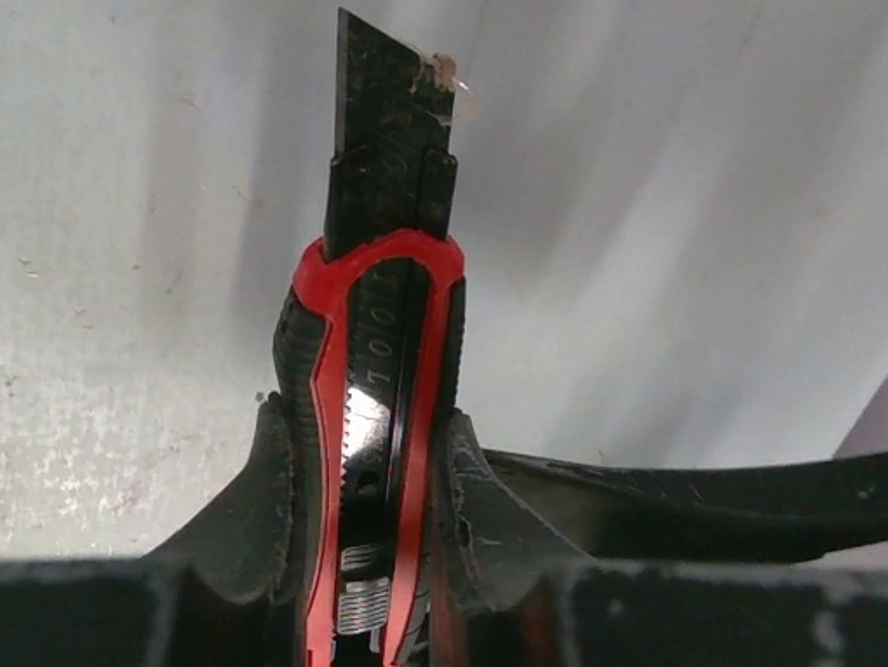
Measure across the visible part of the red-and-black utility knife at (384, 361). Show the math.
True span ≈ 3.2 cm
Opposite edges: (273, 349), (456, 370)
Span in the image = √((456 - 273)² + (370 - 349)²) = 184 px
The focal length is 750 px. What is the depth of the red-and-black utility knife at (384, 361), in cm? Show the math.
Distance = focal length × true span / span in the image = 750 × 3.2 / 184 = 13.0 cm
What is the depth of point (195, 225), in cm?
18.3
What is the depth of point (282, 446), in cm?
11.6
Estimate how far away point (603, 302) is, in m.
0.290
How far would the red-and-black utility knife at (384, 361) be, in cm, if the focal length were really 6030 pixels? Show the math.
Distance = focal length × true span / span in the image = 6030 × 3.2 / 184 = 104.9 cm
